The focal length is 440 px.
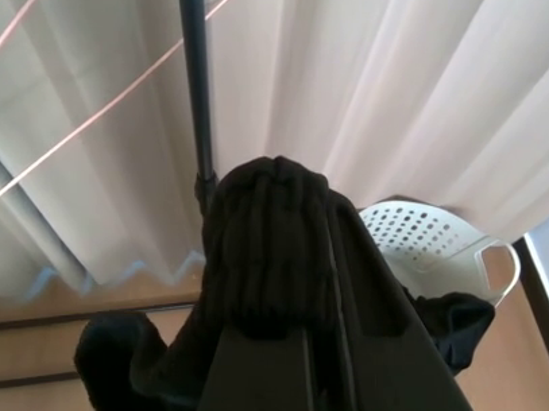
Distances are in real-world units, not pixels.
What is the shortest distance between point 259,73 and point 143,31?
199 mm

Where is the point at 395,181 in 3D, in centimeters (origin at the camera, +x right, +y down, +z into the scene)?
(30.0, -5.9, 108.8)

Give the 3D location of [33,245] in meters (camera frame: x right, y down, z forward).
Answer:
(-0.629, 0.106, 1.129)

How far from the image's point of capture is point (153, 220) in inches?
42.02

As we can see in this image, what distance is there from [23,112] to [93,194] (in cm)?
29.7

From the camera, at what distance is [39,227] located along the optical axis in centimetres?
97.6

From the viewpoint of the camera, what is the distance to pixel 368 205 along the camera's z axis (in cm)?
119.2

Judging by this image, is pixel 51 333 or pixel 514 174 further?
pixel 51 333

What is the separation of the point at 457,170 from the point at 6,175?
3.199 feet

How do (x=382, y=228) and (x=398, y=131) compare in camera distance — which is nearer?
(x=398, y=131)

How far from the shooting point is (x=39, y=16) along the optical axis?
0.53 meters

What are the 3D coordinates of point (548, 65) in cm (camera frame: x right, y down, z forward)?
(46.3, -23.7, 74.3)

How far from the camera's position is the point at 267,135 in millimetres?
913

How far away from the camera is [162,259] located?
1.23m

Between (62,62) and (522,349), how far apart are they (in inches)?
58.62

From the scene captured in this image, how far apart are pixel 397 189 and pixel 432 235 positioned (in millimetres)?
249

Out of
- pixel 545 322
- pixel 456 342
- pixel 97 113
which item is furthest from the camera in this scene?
pixel 545 322

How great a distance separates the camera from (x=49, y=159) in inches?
31.57

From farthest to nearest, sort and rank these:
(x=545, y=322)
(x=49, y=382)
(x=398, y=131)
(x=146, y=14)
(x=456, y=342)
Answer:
(x=545, y=322) → (x=49, y=382) → (x=456, y=342) → (x=398, y=131) → (x=146, y=14)

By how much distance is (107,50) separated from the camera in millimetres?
610

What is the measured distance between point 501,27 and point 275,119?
404 mm

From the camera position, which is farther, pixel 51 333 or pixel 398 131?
pixel 51 333

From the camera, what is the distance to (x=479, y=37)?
0.67m
